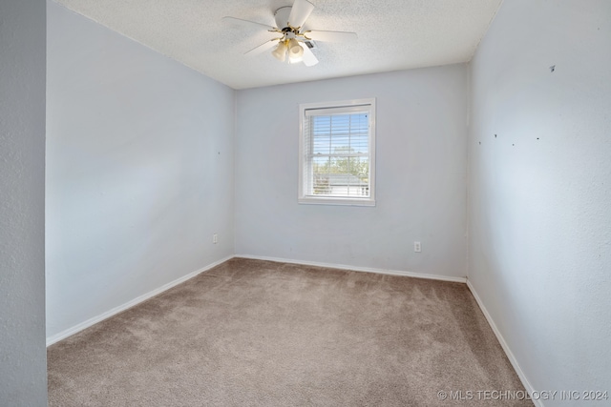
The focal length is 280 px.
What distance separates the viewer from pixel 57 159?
2086mm

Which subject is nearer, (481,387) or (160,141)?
(481,387)

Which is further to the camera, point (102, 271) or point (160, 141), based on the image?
point (160, 141)

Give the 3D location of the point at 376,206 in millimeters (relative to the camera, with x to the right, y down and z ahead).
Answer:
(901, 36, 3611)

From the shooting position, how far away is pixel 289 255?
13.3ft

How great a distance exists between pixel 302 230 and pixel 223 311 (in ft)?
5.53

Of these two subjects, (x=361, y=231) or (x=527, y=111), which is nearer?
(x=527, y=111)

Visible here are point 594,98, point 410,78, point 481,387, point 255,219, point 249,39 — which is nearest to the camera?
point 594,98

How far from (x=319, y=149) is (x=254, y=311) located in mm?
2308

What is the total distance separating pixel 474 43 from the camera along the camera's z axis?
9.02 ft

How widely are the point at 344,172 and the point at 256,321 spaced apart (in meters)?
2.25

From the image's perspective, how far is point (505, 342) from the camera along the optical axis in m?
1.95

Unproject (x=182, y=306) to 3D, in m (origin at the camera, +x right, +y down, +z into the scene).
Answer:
(-1.14, 0.95, 2.64)

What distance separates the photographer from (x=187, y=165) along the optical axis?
337cm

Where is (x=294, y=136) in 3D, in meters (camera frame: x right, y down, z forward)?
(-0.15, -0.93, 3.95)

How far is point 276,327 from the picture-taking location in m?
2.29

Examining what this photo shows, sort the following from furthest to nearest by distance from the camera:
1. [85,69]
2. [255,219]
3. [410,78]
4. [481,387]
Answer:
1. [255,219]
2. [410,78]
3. [85,69]
4. [481,387]

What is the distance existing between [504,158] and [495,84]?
2.11 ft

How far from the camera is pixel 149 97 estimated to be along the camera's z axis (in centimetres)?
281

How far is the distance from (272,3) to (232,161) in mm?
2424

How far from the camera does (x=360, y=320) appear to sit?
2393mm

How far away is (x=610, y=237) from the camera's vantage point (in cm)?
100

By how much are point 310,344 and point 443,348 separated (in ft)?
3.03
